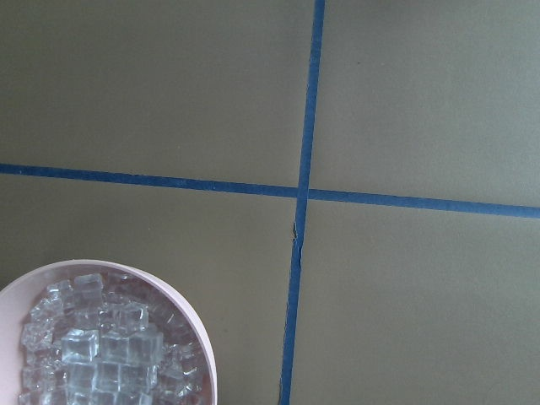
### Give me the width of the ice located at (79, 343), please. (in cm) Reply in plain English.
The true width of the ice located at (79, 343) is 3.1 cm.

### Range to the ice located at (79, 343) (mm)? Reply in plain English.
The ice located at (79, 343) sits 329 mm from the camera.

